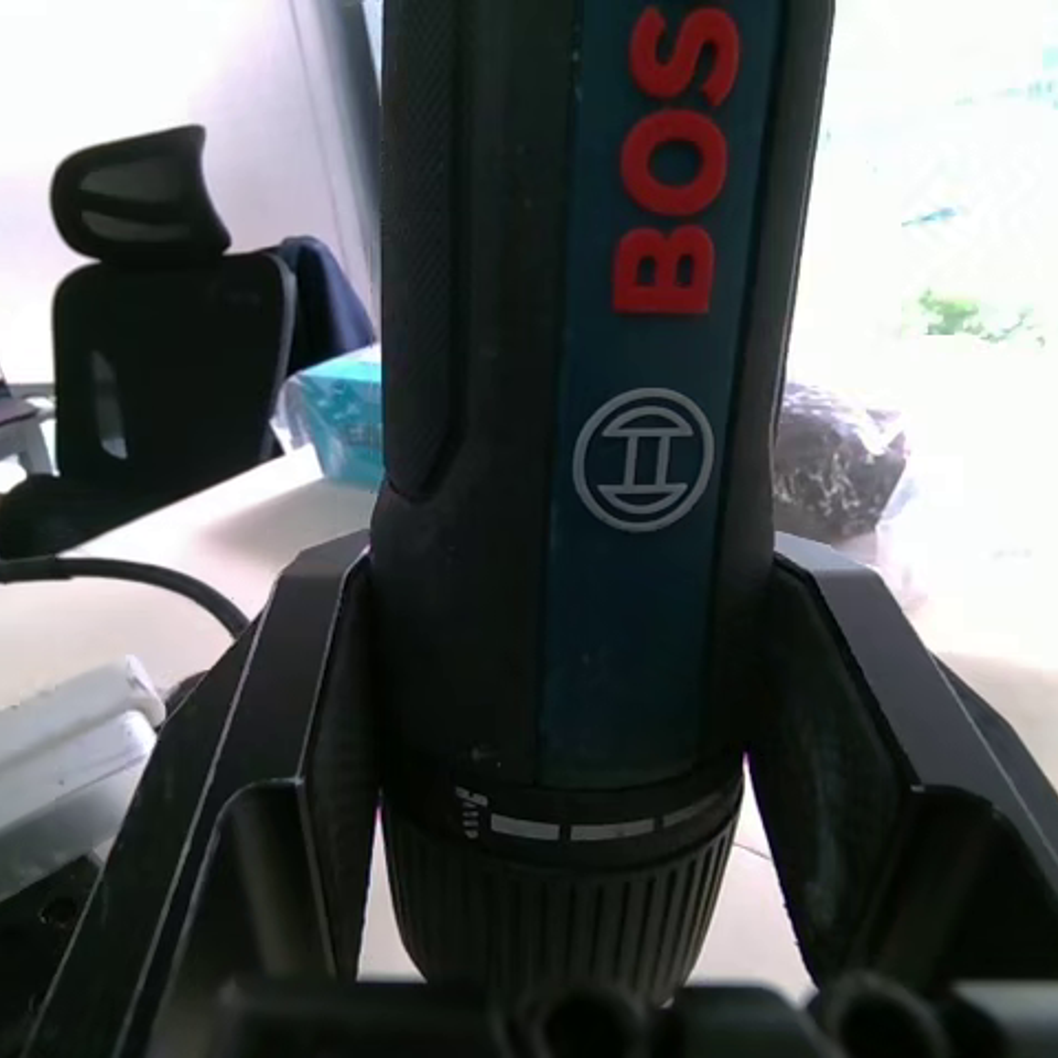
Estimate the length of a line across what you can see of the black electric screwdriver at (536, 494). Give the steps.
True span ≈ 3.2 cm
Endpoints: (385, 491), (770, 499)
Span in pixels = sqrt((770 - 385)^2 + (499 - 491)^2) = 385 px
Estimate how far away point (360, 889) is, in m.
0.07
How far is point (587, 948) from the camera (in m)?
0.08
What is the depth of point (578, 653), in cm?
7.1
